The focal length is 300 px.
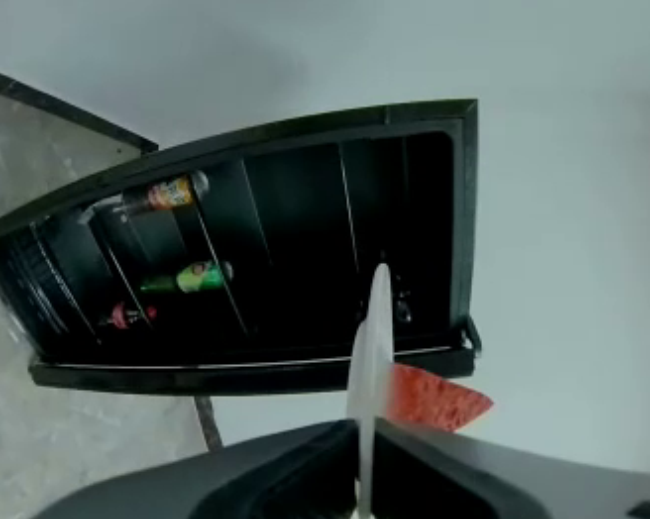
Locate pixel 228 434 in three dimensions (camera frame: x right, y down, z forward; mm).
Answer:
(-472, 819, 1269)

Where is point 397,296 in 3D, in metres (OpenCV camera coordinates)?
(0.125, 0.064, 0.506)

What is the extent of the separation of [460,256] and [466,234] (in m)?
0.034

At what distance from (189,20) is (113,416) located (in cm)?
119.9

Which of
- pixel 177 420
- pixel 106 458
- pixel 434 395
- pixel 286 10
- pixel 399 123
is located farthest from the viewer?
pixel 177 420

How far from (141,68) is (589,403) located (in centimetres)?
203.3

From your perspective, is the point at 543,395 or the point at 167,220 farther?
the point at 543,395

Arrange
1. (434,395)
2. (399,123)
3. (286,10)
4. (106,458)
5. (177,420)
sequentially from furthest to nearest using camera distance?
(177,420)
(106,458)
(286,10)
(399,123)
(434,395)

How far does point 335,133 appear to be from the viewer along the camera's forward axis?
13.27 inches

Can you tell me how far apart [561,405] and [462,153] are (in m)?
1.309

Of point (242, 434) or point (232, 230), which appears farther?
point (242, 434)

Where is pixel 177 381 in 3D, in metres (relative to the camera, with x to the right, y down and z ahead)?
(-0.291, 0.231, 0.533)

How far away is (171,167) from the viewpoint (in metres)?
0.379

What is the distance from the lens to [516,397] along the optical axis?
101.0cm

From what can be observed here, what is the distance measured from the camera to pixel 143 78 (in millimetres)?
716

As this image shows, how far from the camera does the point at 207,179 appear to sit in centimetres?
62.9

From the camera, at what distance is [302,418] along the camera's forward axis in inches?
46.53

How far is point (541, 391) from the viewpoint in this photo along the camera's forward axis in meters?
0.986

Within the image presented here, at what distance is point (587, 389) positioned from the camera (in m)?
0.941

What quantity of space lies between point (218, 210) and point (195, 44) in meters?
0.425

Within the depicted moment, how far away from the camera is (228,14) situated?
55.1 centimetres

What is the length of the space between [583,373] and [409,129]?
133.3 centimetres

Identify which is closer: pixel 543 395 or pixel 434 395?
pixel 434 395
